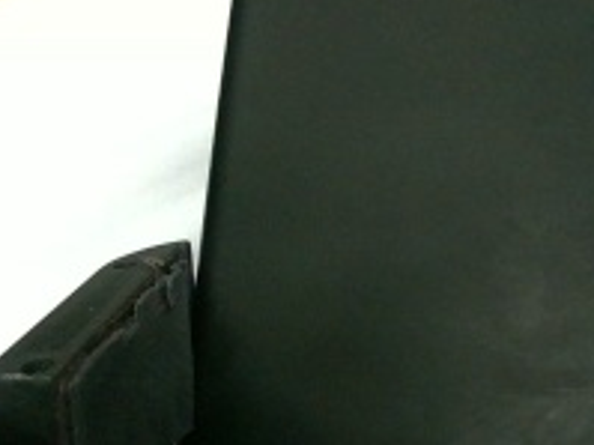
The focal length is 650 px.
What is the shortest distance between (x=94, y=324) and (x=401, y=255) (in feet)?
0.129

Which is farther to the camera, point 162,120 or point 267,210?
point 162,120

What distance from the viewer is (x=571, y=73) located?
0.095 meters

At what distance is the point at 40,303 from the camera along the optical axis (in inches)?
8.15

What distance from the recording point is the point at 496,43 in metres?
0.098

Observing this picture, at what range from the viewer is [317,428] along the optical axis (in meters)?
0.082

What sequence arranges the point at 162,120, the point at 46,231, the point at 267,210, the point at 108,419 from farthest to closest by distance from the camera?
the point at 162,120 → the point at 46,231 → the point at 267,210 → the point at 108,419

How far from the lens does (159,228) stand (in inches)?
8.66

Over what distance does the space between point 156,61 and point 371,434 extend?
22.1 centimetres

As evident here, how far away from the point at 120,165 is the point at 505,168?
17.4 cm

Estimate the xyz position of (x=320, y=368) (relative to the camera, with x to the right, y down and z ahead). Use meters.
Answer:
(0.003, 0.019, 0.084)

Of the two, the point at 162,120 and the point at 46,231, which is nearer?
the point at 46,231

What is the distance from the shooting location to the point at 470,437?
3.12 inches

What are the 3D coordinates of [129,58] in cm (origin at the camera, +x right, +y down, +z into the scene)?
(-6.5, -6.5, 27.4)

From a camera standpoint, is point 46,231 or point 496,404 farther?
point 46,231

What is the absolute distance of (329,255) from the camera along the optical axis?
0.089 metres

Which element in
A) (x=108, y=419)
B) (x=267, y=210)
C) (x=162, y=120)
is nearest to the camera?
(x=108, y=419)

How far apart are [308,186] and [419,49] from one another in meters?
0.028

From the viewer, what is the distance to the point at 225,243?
0.092 meters

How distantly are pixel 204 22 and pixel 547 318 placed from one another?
0.234 meters

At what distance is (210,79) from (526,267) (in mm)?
197

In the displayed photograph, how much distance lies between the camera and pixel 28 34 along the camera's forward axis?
0.290m

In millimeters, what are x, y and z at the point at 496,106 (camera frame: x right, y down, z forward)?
(30, -17, 94)
